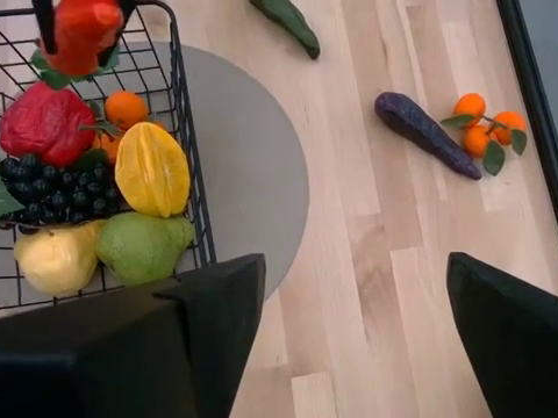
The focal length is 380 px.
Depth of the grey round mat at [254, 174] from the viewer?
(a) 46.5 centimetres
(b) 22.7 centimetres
(a) 46.5 centimetres
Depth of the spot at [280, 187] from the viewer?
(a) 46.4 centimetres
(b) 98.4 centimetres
(a) 46.4 centimetres
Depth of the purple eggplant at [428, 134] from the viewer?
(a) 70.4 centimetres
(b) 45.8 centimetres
(b) 45.8 centimetres
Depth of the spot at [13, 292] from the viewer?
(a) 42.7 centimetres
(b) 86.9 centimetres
(a) 42.7 centimetres
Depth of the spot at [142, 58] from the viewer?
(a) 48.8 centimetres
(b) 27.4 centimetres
(a) 48.8 centimetres
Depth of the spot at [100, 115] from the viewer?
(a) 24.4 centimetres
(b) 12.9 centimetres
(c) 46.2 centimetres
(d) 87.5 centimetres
(c) 46.2 centimetres
